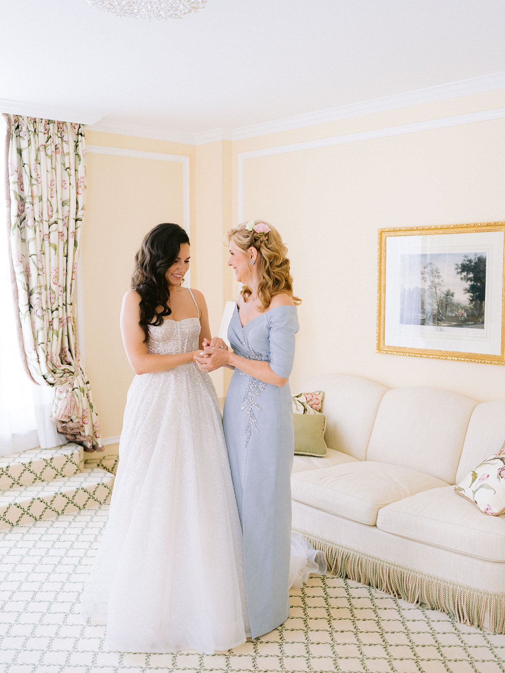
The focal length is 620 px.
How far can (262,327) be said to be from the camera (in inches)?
105

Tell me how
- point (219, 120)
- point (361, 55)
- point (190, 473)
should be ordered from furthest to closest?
point (219, 120) → point (361, 55) → point (190, 473)

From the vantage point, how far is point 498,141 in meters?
3.66

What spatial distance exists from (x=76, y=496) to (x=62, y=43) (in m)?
2.87

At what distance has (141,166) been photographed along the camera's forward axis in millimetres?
5062

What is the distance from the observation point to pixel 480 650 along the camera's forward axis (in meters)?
2.69

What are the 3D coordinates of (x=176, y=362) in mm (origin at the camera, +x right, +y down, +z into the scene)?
(-335, 114, 2732)

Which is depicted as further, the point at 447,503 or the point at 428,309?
the point at 428,309

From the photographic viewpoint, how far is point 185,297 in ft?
9.48

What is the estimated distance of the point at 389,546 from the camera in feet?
10.4

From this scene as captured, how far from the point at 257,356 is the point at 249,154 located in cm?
281

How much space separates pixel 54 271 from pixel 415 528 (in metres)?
3.03

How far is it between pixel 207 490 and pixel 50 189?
277 centimetres

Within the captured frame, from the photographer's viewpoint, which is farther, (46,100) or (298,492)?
(46,100)

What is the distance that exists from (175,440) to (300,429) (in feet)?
5.00

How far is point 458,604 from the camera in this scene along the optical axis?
2.92 m

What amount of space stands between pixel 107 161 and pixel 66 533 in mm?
2778

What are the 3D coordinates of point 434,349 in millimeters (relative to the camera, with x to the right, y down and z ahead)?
(1184, 87, 4035)

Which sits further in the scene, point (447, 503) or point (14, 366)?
point (14, 366)

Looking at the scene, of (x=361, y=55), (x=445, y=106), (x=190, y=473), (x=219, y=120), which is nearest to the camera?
(x=190, y=473)

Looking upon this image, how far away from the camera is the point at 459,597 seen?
2.91m

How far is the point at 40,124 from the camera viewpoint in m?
4.39

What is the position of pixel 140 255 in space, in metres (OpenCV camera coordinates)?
(-0.50, -0.36, 2.75)
